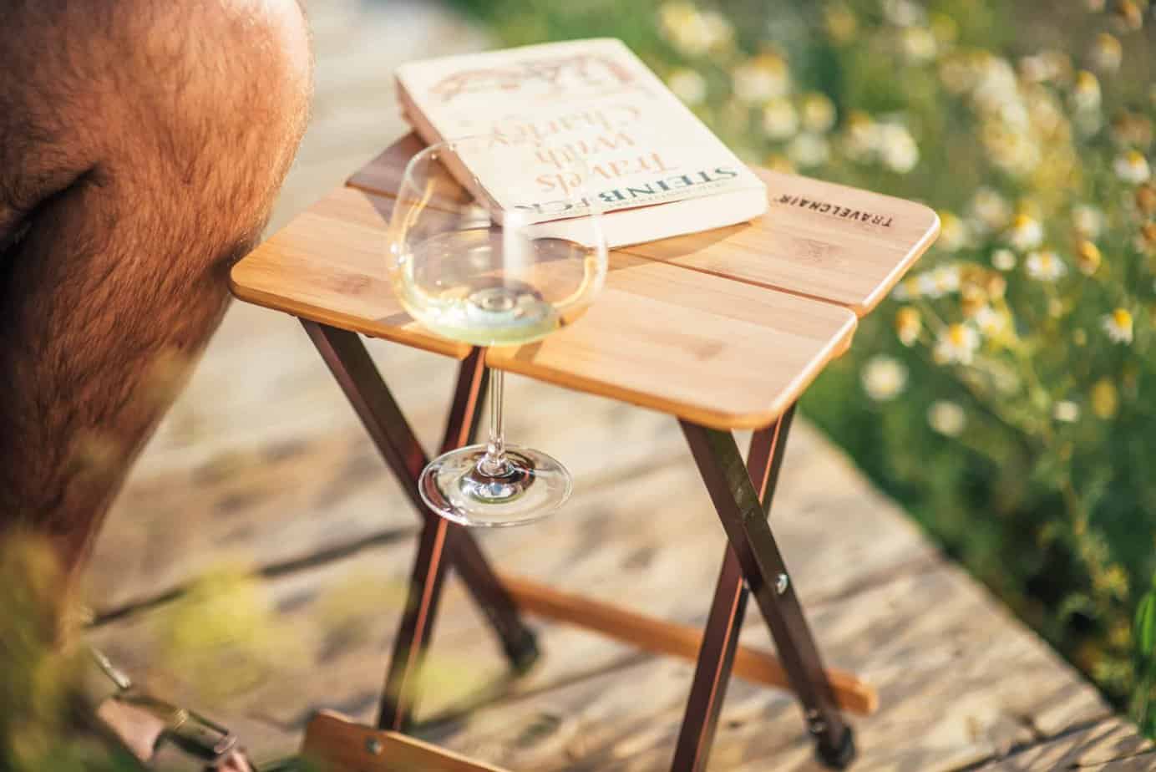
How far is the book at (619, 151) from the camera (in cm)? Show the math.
Endpoints: (452, 56), (748, 221)
Actual span ≈ 17.5 cm
Span in the image = √((748 - 452)² + (221 - 56)²) = 339 px
Focal length ≈ 3080 px
Depth = focal length × actual span / span in the image = 3080 × 17.5 / 339 = 159.0 cm
